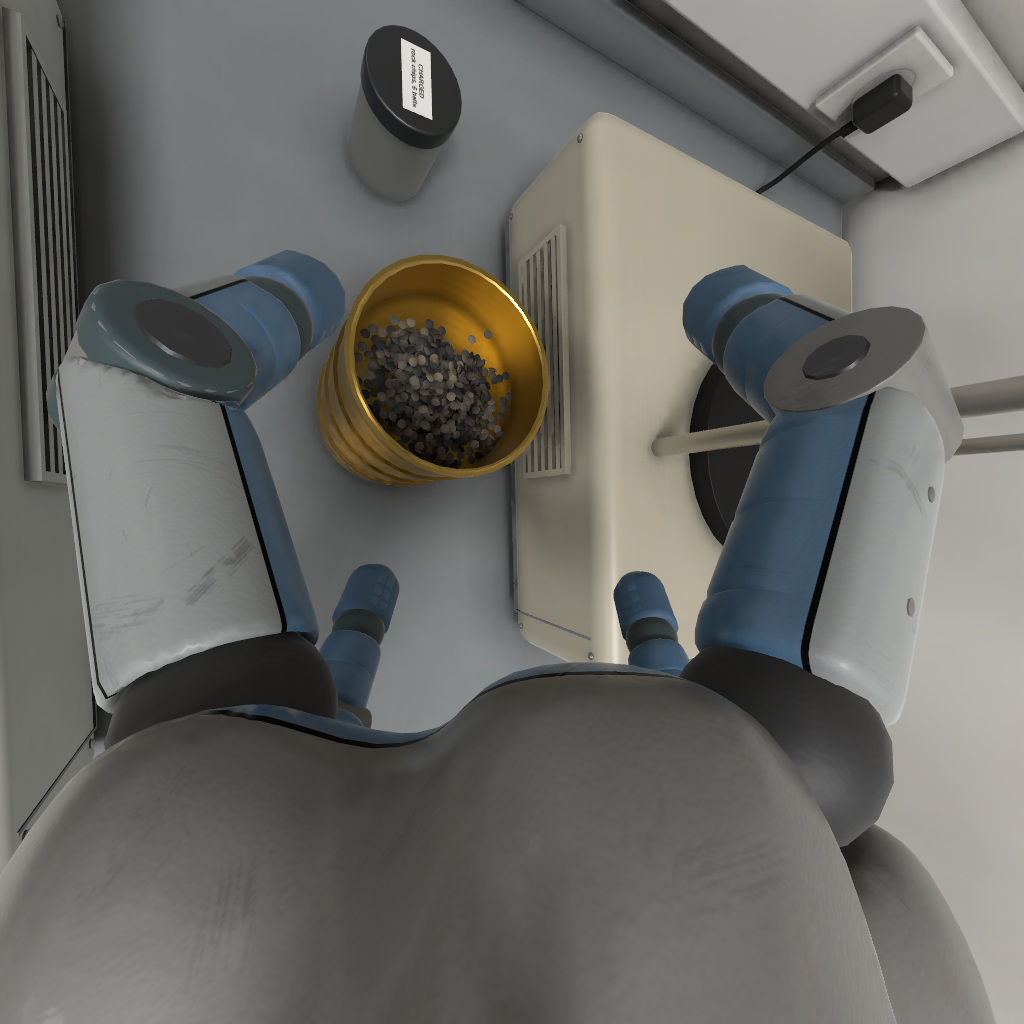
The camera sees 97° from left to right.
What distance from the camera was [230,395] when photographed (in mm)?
68

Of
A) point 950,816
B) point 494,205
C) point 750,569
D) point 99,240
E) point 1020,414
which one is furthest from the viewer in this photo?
point 950,816

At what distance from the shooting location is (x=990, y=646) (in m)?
0.554

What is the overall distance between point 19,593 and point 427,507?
8.64 inches

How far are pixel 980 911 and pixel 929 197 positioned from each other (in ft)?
3.026

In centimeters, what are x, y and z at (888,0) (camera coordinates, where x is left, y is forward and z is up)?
(-31.1, 37.0, 42.3)

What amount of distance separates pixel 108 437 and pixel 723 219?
392mm

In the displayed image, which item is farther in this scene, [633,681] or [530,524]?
[530,524]

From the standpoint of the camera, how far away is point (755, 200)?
34.2 centimetres

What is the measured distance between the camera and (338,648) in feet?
0.496

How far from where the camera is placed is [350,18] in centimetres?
31.9

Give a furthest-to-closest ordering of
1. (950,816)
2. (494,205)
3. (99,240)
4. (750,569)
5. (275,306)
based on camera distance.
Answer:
(950,816) → (494,205) → (99,240) → (275,306) → (750,569)

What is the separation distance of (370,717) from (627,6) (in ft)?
1.938

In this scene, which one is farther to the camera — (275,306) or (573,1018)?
(275,306)

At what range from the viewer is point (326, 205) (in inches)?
12.26

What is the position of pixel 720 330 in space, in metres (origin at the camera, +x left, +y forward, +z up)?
(-0.047, 0.100, 0.041)

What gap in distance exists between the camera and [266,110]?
0.293 meters

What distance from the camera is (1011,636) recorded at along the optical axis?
53.8 cm

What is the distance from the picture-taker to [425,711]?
0.350 meters

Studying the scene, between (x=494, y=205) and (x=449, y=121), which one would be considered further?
(x=494, y=205)

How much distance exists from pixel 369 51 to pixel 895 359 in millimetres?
335

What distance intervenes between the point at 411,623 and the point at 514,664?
0.338ft

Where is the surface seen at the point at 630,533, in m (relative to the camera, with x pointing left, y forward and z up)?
(-0.074, 0.280, -0.013)
